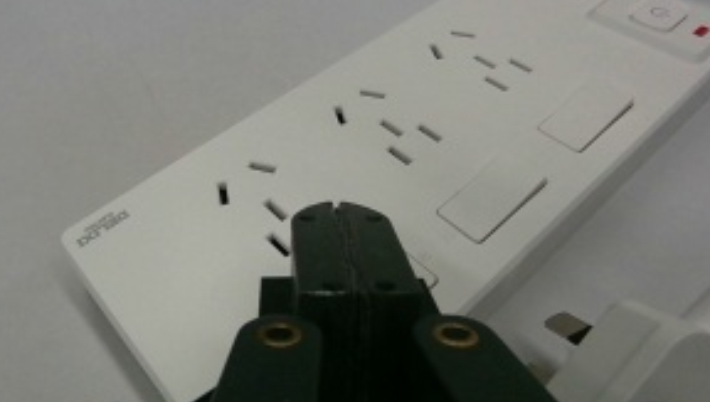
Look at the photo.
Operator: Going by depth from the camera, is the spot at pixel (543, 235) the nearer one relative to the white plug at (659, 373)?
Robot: No
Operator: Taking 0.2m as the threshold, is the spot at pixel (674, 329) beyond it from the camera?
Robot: No
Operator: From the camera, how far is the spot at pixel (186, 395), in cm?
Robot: 10.6cm
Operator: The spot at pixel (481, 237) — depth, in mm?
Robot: 134mm
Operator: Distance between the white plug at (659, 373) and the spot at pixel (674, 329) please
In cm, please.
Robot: 0.9cm
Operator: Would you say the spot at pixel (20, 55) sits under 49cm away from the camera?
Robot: Yes
